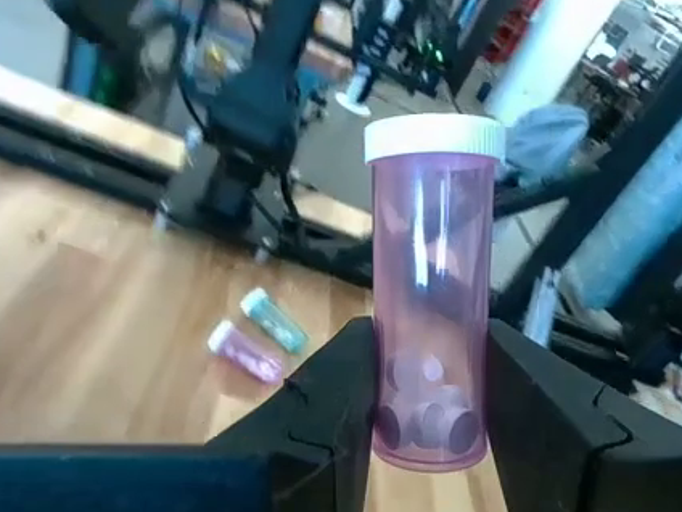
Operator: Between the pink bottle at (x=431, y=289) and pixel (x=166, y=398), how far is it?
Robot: ~34.1 cm
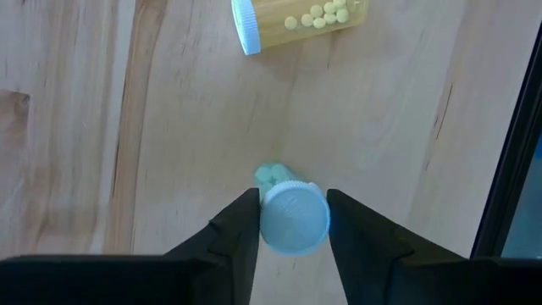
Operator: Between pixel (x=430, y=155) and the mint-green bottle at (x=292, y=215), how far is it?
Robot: ~12.3 cm
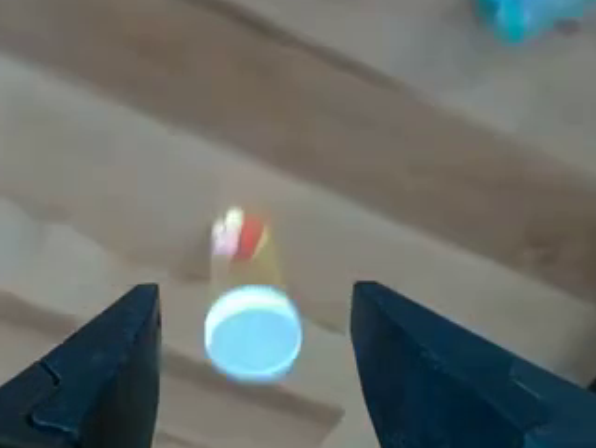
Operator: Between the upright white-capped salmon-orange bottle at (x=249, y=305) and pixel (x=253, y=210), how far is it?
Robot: ~6.7 cm
